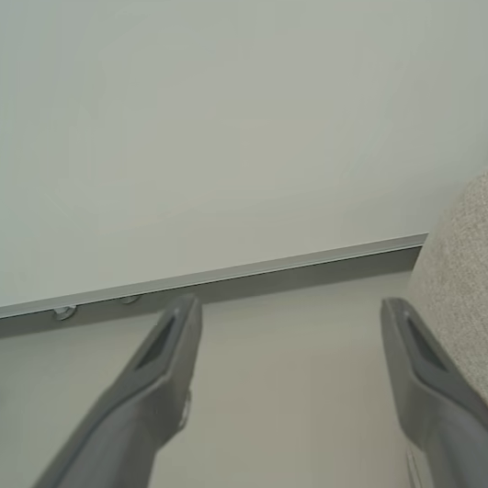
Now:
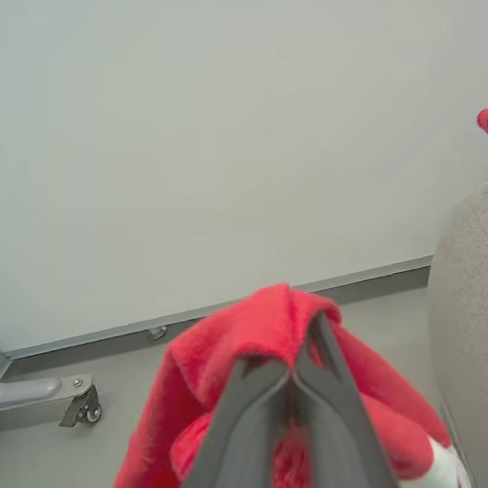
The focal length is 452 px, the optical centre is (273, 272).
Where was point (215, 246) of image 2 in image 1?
[127, 213]
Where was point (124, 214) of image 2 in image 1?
out of view
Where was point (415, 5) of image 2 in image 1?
out of view
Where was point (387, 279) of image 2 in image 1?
[350, 262]
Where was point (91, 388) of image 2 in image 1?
out of view
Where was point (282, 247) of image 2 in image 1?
[217, 218]
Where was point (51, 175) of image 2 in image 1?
out of view
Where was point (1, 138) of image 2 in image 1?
out of view
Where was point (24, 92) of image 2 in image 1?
out of view
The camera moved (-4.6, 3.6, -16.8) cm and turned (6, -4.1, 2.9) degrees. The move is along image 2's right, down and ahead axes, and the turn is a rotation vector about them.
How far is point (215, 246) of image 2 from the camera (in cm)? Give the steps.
In image 1: (127, 213)
Lens distortion: small
Without the rotation = (127, 213) rotated by (-6, 4.1, -2.9) degrees = (161, 268)
Shift in x = 161 - 215 = -54 px
Pixels from centre = 161 - 273 = -112 px
Depth = (focal length * move right - pixels from centre * move ahead) / shift = (452 * (-4.6) - (-112) * (-16.8)) / (-54) = (-2079.2 - 1881.6) / (-54) = -3960.8 / (-54) = 73.3 cm
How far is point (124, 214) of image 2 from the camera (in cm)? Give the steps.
In image 1: out of view, so can't triangulate
Depth by eye: about 69.8 cm
